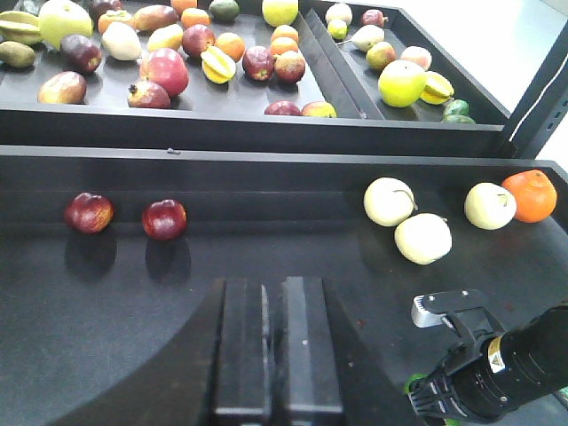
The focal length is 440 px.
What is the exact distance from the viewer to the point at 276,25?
1.285 meters

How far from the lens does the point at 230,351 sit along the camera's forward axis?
86 mm

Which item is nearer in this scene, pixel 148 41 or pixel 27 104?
pixel 27 104

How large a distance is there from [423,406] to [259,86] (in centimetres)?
77.0

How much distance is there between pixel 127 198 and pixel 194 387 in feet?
2.157

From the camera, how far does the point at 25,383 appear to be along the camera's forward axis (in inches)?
18.39

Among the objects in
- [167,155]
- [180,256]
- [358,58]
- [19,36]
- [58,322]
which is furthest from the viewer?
[358,58]

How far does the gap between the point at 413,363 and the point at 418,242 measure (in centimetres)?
17.5

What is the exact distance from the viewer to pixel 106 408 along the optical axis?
0.220 feet

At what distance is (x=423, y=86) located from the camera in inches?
39.75

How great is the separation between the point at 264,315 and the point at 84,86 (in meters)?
0.844

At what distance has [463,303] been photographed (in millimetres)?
432

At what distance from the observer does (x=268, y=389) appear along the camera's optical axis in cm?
7.8

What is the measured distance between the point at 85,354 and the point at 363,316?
35.2 cm

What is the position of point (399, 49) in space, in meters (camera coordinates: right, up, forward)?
(0.387, 0.431, 1.326)

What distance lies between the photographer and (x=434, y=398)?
0.428 m

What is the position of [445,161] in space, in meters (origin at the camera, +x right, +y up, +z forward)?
(0.317, 0.057, 0.801)

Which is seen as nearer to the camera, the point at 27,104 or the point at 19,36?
the point at 27,104

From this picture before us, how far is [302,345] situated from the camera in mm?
87

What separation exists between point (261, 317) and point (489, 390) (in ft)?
1.206

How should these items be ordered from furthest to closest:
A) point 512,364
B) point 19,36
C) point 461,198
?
point 19,36, point 461,198, point 512,364

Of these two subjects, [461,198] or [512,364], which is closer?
[512,364]

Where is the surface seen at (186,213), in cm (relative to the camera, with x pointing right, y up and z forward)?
(-13.3, -3.3, 69.2)
